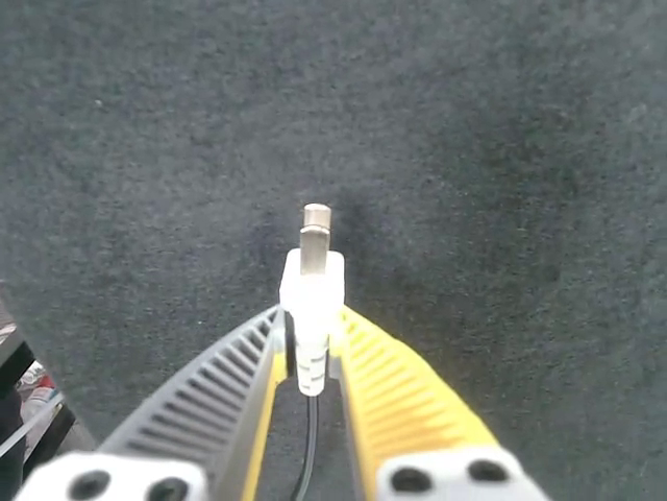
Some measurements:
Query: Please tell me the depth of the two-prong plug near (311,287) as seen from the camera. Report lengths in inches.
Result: Roughly 4.5 in.
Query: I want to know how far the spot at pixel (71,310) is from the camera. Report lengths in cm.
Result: Maybe 16.0 cm.
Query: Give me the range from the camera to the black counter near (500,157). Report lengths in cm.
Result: 13.4 cm from the camera.
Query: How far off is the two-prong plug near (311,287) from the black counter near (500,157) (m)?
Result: 0.066 m or so.
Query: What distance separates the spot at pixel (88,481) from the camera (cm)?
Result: It's roughly 7.0 cm from the lens.
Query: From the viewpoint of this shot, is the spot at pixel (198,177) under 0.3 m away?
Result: yes
